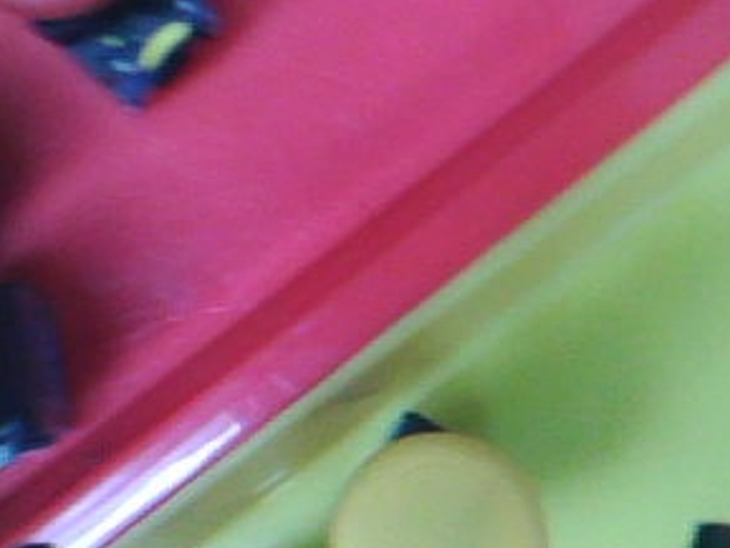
Depth of pixel [554, 150] from the viewer? Maybe 0.264 m.
Depth to pixel [410, 61], please. It's about 0.296 m away.
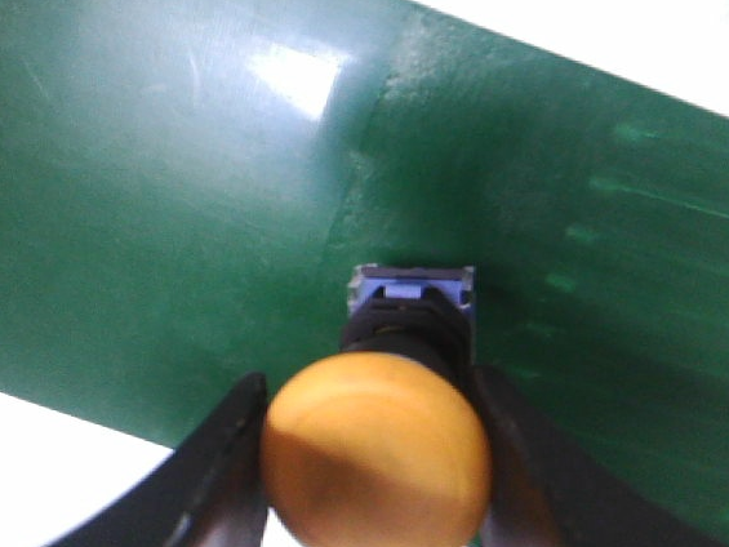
Depth of pixel [414, 200] from the viewer? Maybe 0.179 m.
Depth to pixel [382, 164], please. It's about 0.177 m away.
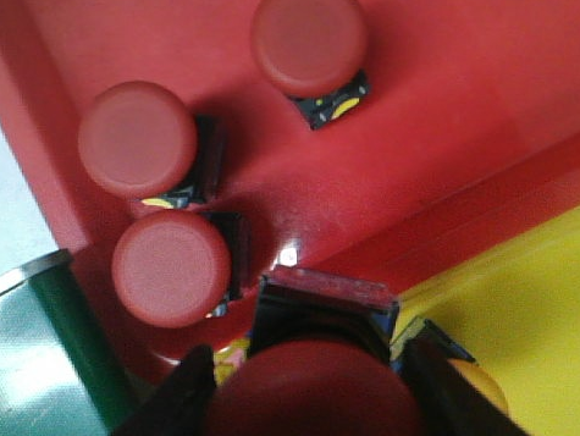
Depth of pixel [68, 211] from the viewer? Maybe 0.246 m.
Depth to pixel [535, 136], please. It's about 0.260 m away.
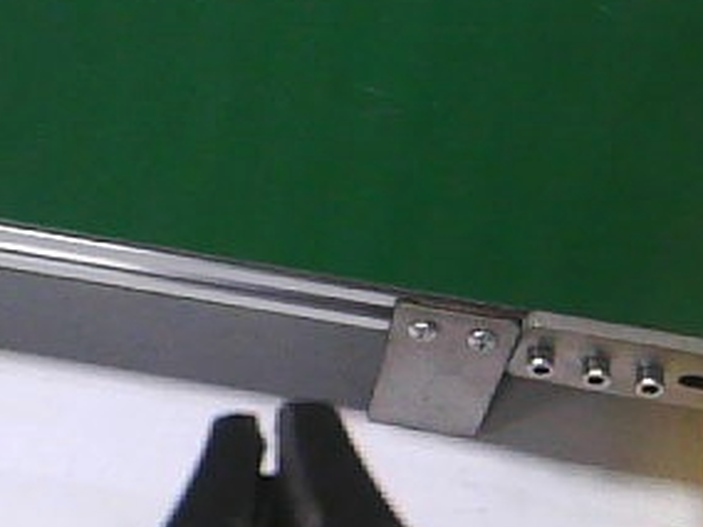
Depth of pixel [506, 454] from the viewer? Maybe 0.376 m.
Depth to pixel [308, 87], please. It's about 0.354 m away.
